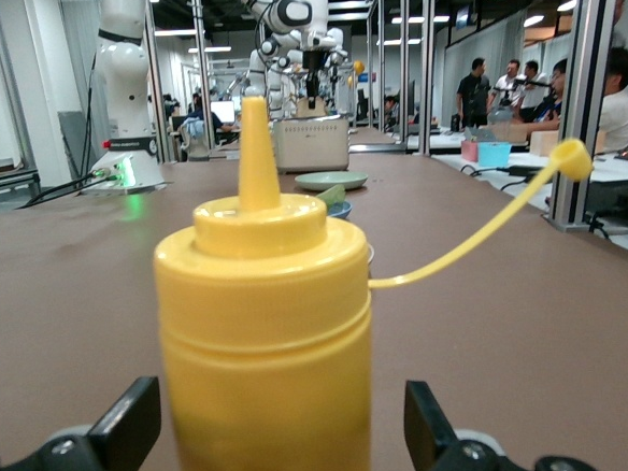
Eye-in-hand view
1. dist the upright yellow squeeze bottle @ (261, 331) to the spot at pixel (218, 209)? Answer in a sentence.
The direct distance between the upright yellow squeeze bottle @ (261, 331) and the spot at pixel (218, 209) works out to 3.4 centimetres.
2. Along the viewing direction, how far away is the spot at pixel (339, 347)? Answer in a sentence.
The spot at pixel (339, 347) lies at roughly 10.4 centimetres from the camera.
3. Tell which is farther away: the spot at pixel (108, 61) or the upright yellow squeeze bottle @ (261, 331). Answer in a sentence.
Given the spot at pixel (108, 61) and the upright yellow squeeze bottle @ (261, 331), the farther one from the lens is the spot at pixel (108, 61).
